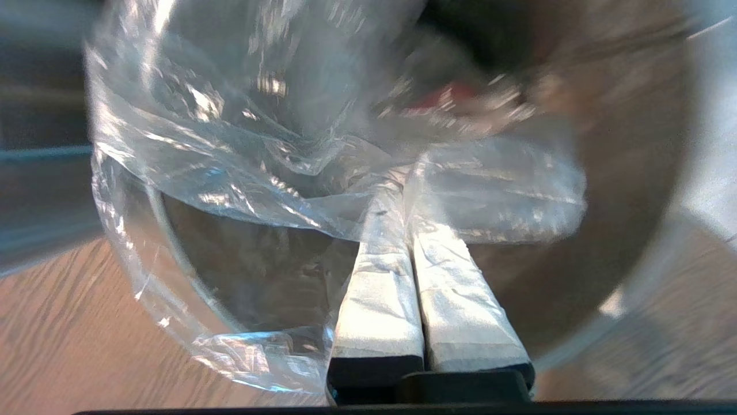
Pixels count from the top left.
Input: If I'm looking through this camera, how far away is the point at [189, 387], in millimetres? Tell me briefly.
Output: The point at [189, 387] sits 532 mm from the camera.
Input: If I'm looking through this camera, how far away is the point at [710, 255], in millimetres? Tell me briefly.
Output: The point at [710, 255] sits 463 mm from the camera.
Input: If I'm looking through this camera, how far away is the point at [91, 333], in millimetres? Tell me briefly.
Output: The point at [91, 333] sits 514 mm from the camera.
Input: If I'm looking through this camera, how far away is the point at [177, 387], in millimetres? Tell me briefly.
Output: The point at [177, 387] sits 533 mm from the camera.
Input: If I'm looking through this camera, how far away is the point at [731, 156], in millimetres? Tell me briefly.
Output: The point at [731, 156] sits 430 mm from the camera.
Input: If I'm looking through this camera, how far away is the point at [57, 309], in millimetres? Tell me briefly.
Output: The point at [57, 309] sits 506 mm from the camera.
